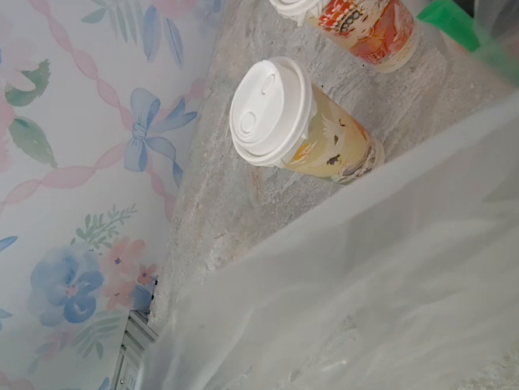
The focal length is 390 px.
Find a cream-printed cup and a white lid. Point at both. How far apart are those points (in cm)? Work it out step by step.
Cream-printed cup: at (295, 132), depth ≈ 33.0 cm
White lid: at (271, 103), depth ≈ 33.4 cm
Gap in the image plane ≈ 3.1 cm
Depth gap = 33.4 - 33.0 = 0.4 cm
Total distance = √(gap in the image plane² + depth gap²) = √(3.1² + 0.4²) = 3.1 cm
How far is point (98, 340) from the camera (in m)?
0.799
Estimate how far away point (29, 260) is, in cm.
67.2
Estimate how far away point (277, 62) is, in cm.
33.6
